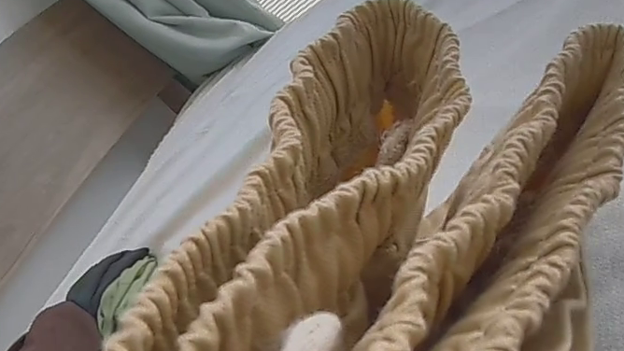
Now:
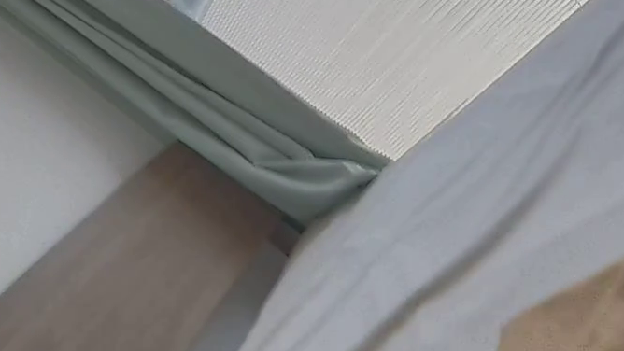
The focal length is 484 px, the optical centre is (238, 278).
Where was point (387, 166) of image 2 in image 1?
[280, 27]
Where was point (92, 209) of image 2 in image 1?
out of view
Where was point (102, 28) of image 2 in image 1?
out of view
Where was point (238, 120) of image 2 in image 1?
out of view
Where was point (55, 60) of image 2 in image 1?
out of view
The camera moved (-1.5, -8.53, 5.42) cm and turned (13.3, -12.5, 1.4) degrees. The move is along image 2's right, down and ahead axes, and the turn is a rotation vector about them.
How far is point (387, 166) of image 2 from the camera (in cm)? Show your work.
Same point in image 1: (280, 27)
Lens distortion: too large to triangulate
Depth ≈ 115.1 cm
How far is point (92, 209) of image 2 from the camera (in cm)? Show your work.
Same point in image 1: out of view, so can't triangulate
Depth ≈ 120.1 cm
